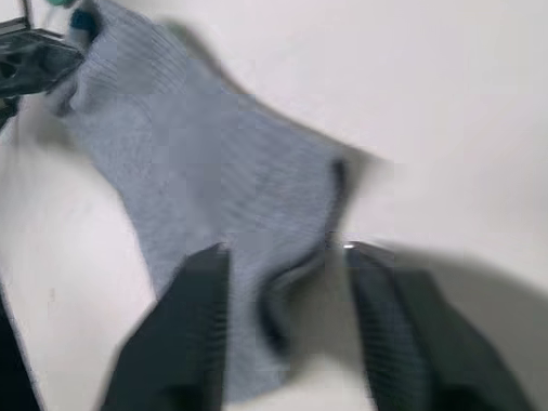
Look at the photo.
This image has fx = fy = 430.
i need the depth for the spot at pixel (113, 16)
Depth: 0.192 m.
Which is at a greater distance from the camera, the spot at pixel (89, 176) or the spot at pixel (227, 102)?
Farther: the spot at pixel (89, 176)
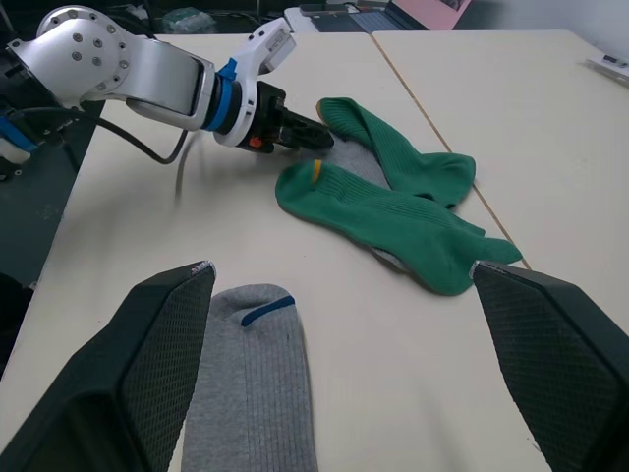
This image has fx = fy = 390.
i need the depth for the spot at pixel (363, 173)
Depth: 0.376 m.
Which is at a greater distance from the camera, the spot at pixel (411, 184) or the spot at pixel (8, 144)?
Farther: the spot at pixel (411, 184)
